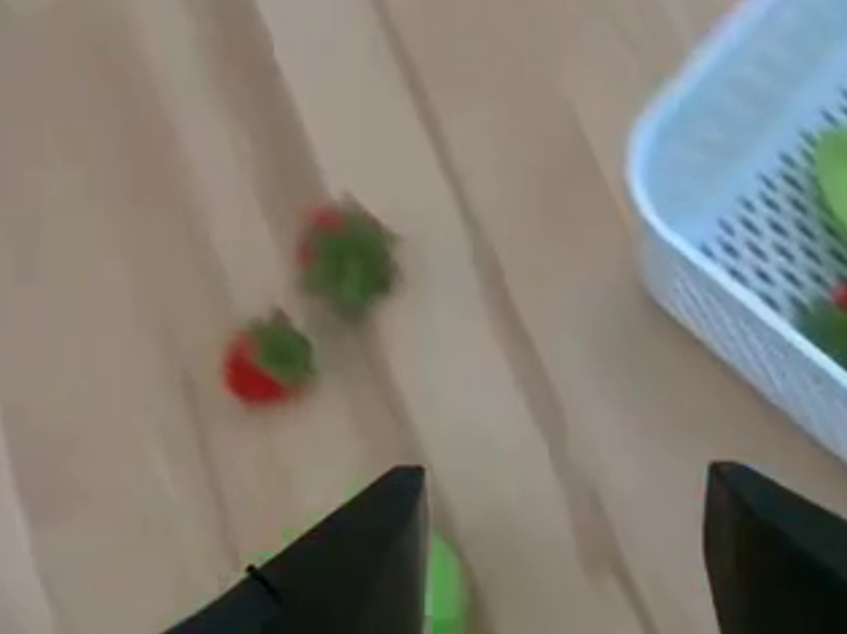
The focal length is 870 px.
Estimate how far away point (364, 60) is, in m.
0.326
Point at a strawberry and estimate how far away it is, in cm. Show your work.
Pixel: (270, 355)
Opposite edges: (232, 394), (301, 333)
Span in pixels = √((301 - 232)² + (394 - 333)²) = 92 px
Physical span ≈ 3.1 cm
Distance from the camera = focal length · physical span / span in pixels = 870 · 3.1 / 92 = 29.3 cm
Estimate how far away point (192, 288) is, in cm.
31.3
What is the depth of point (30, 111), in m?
0.336
